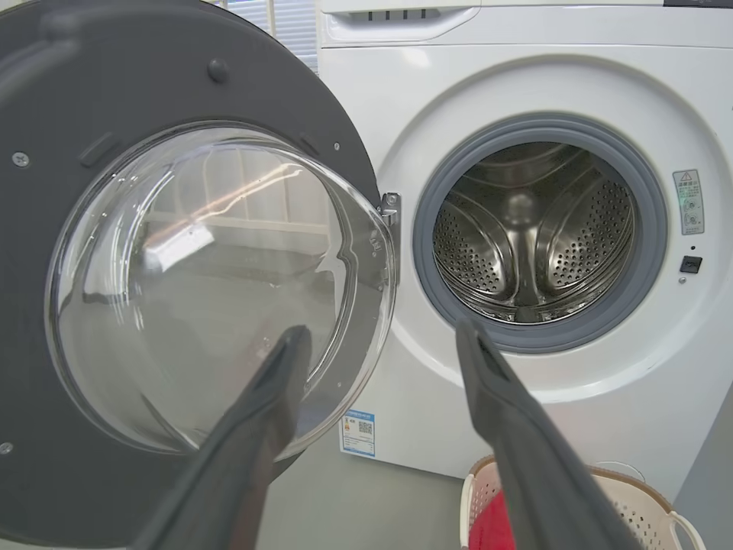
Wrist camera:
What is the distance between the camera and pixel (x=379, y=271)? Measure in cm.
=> 38.3 cm.
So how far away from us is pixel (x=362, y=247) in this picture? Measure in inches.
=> 15.3 in.
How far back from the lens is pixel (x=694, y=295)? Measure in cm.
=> 42.3 cm.
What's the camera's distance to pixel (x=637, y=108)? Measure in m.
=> 0.374 m.
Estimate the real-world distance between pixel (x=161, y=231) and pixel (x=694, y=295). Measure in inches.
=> 22.1 in.
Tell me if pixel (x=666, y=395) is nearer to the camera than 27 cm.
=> No.
